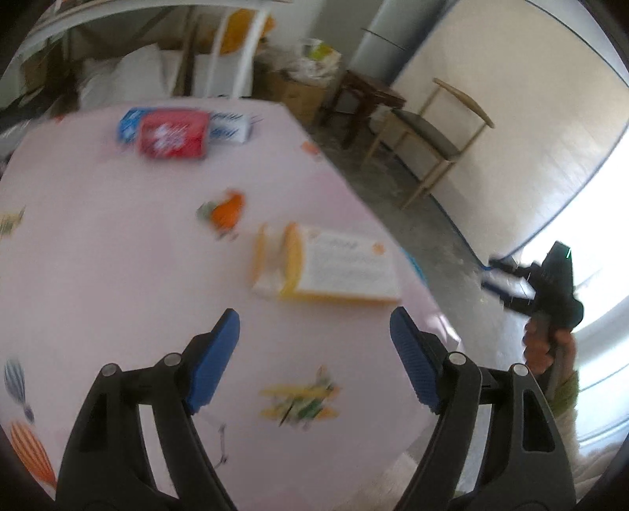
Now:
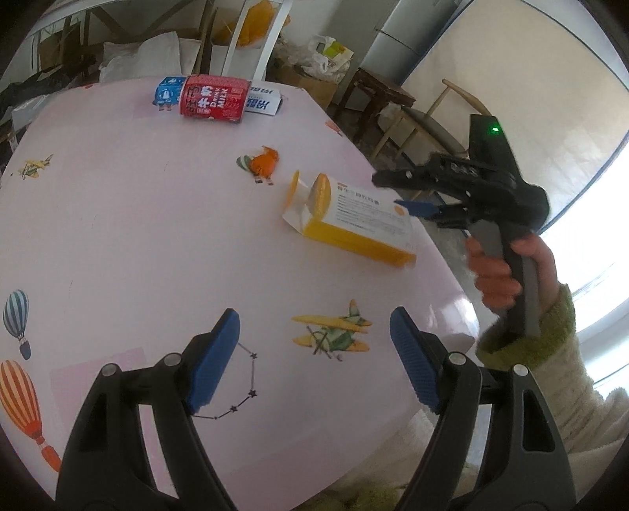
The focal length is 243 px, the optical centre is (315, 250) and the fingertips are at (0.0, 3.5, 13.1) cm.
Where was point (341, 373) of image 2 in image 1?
[308, 440]
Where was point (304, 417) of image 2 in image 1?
[274, 477]
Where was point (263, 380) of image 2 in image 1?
[233, 447]
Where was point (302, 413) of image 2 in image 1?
[272, 474]
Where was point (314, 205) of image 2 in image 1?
[281, 267]
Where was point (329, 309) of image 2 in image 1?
[298, 378]
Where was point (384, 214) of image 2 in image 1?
[362, 259]
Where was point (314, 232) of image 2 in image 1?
[285, 296]
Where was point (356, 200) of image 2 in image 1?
[331, 249]
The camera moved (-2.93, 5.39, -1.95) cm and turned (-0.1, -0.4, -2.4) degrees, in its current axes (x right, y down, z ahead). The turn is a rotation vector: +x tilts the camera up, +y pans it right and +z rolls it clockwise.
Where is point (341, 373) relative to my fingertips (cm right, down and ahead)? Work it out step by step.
In image 1: (308, 440)
Lens distortion: too large to triangulate
Depth: about 16.9 cm
Right of the camera: about 1.9 cm
Down from the camera: about 9.5 cm
From the fingertips = (right, down, depth) - fingertips = (1.9, 9.5, 16.9) - (0.0, 3.5, 13.1) = (1.9, 6.0, 3.8) cm
Between the fingers? no
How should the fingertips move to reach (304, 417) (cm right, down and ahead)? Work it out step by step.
In image 1: (274, 477)
Lens distortion: too large to triangulate
Depth: about 14.1 cm
Right of the camera: about -0.8 cm
Down from the camera: about 11.8 cm
From the fingertips = (right, down, depth) - fingertips = (-0.8, 11.8, 14.1) - (0.0, 3.5, 13.1) = (-0.8, 8.3, 1.0) cm
Between the fingers? no
